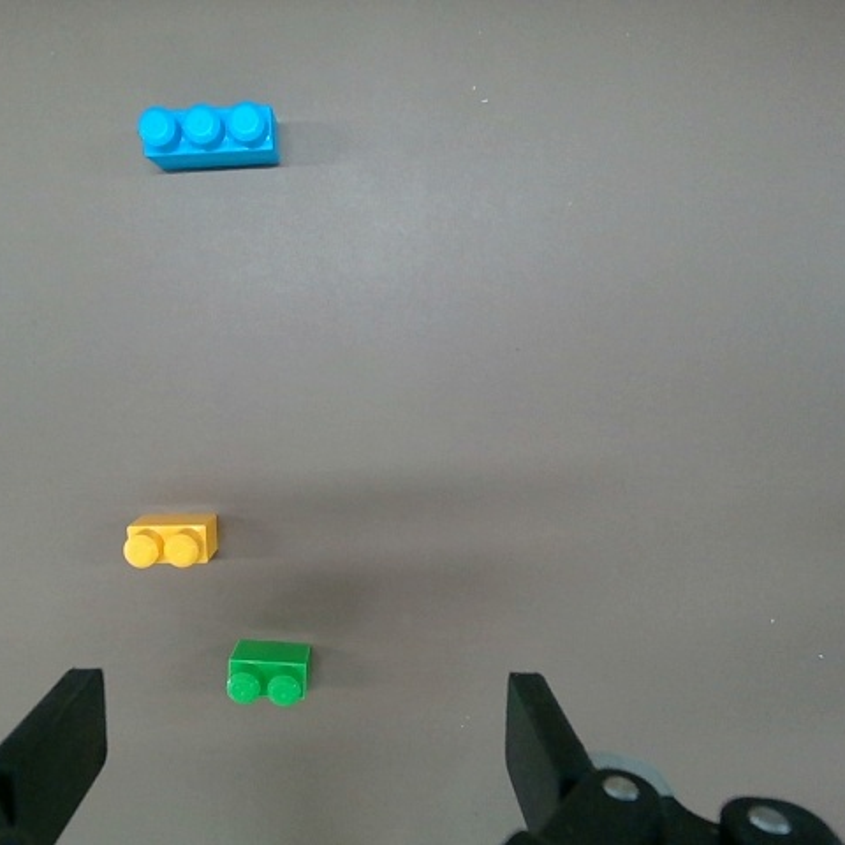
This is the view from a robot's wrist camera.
Is the green two-stud brick at pixel (268, 669) less than 200 millimeters from where the fingers end? (yes/no) no
Is the blue three-stud brick at pixel (208, 134) less than 1000 millimeters from where the fingers end? (yes/no) yes
